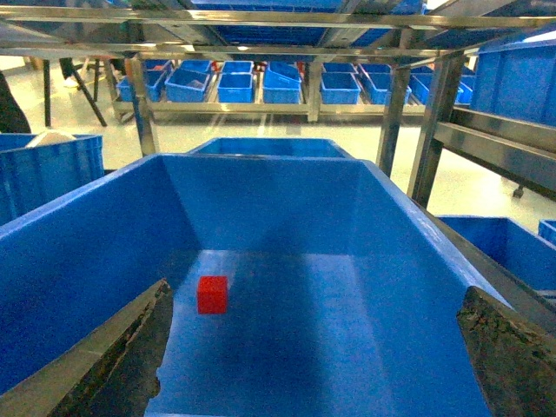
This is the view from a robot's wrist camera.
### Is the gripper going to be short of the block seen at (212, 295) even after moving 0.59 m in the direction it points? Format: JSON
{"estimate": false}

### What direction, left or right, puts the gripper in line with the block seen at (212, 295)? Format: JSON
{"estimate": "left"}

